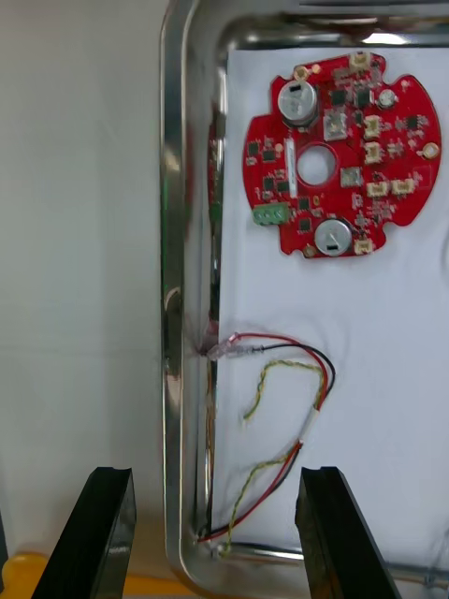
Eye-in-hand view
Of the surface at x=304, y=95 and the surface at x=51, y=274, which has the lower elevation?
The surface at x=51, y=274.
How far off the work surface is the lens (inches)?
8.1 inches.
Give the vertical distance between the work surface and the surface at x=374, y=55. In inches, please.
0.6 inches.
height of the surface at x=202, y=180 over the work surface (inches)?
0.7 inches.
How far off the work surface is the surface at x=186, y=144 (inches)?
1.2 inches.
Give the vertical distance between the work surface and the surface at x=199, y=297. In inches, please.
0.7 inches.
